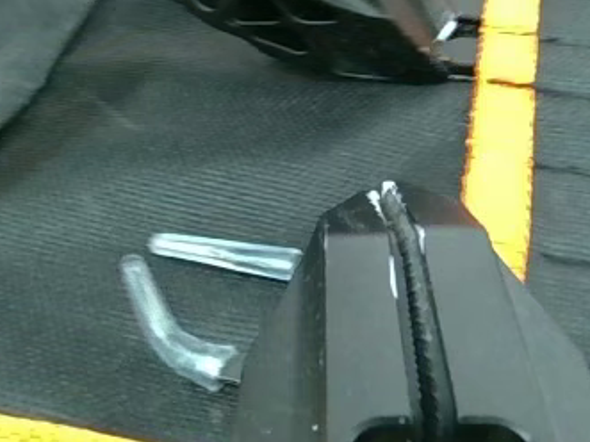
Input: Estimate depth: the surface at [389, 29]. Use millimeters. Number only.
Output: 113
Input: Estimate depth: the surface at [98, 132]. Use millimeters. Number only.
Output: 128
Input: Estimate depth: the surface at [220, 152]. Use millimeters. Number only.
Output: 122
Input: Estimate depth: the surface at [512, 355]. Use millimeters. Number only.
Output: 65
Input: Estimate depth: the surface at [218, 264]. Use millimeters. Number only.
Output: 111
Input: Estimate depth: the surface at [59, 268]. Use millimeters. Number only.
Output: 113
